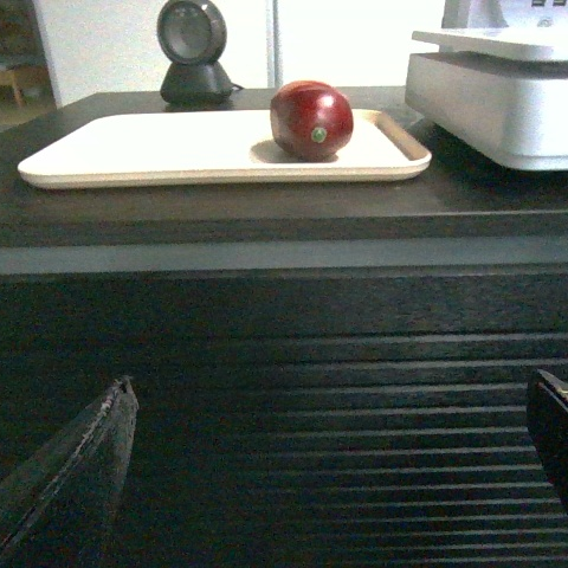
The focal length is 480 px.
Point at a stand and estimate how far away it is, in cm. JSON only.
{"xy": [194, 53], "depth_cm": 64.4}
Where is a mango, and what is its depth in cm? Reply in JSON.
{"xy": [310, 118], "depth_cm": 34.6}
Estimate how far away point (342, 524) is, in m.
0.415
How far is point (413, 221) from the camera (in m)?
0.284
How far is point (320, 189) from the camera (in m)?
0.325
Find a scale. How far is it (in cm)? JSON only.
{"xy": [535, 99], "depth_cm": 28.1}
